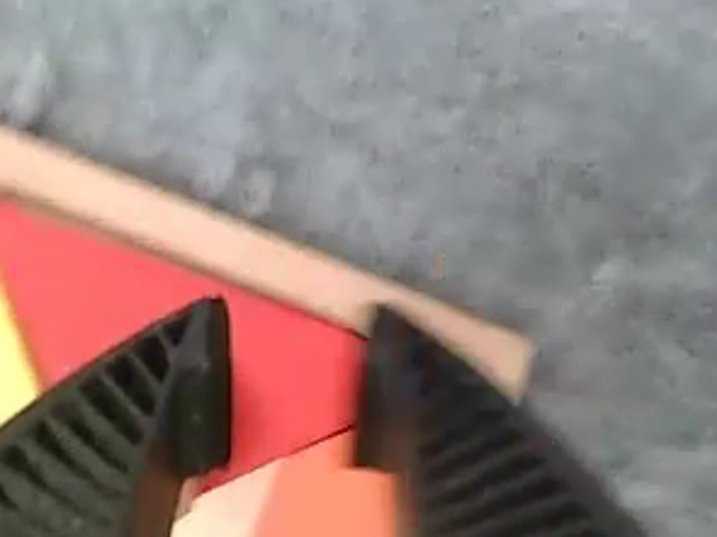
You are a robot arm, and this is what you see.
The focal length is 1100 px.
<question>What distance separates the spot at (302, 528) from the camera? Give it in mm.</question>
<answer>Approx. 202 millimetres.</answer>
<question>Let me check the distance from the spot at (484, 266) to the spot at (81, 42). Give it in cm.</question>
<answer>Approx. 9.4 centimetres.</answer>
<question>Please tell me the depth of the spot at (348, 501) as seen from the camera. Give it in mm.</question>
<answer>Approx. 202 millimetres.</answer>
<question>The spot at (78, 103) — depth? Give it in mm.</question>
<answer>Approx. 220 millimetres.</answer>
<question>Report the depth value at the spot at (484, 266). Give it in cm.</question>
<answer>Approx. 21.7 centimetres.</answer>
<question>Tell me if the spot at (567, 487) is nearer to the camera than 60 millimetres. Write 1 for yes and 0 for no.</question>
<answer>0</answer>
